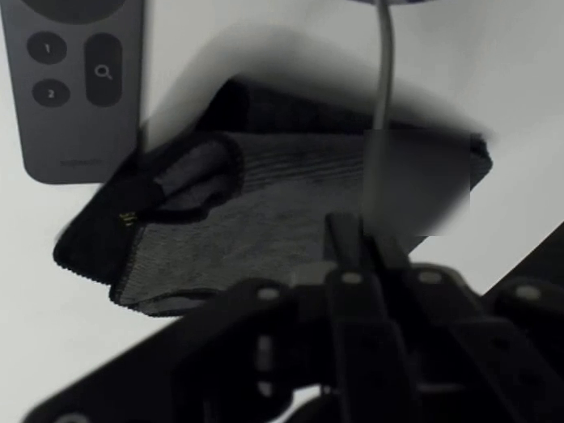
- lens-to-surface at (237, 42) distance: 0.224 m
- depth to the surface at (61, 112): 0.222 m
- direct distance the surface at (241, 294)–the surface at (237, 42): 0.133 m
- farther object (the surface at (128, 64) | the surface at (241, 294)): the surface at (128, 64)
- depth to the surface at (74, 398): 0.090 m
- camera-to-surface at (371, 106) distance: 0.265 m
